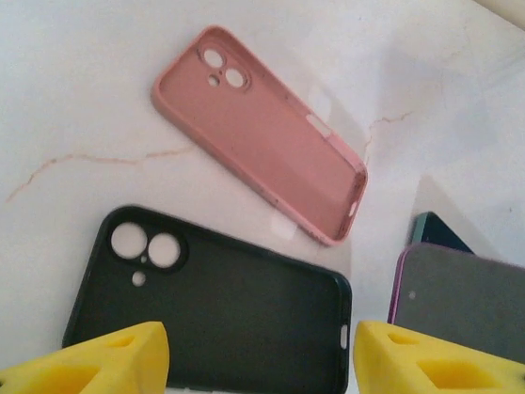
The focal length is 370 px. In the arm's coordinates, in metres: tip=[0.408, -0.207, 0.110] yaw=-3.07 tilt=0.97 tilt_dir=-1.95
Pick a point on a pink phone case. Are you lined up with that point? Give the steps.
Pink phone case: pixel (248, 122)
Going straight down, the gripper lands at: (151, 345)
Error right in the picture ≈ 0.048 m
Error up in the picture ≈ 0.132 m
Picture right, in the arm's axes = (cos(yaw), sin(yaw)) = (cos(-3.07), sin(-3.07)) = (-0.997, -0.072)
Picture up, in the arm's axes = (-sin(yaw), cos(yaw)) = (0.072, -0.997)
Move = error right × picture right + error up × picture up = 0.048 × (-0.997, -0.072) + 0.132 × (0.072, -0.997) = (-0.038, -0.135) m
Target = tip + move = (0.408, -0.207) + (-0.038, -0.135) = (0.370, -0.342) m
Length of the move = √((-0.038)² + (-0.135)²) = 0.140 m
Lined up (within 0.02 m)? 0.140 ≥ 0.02, so no
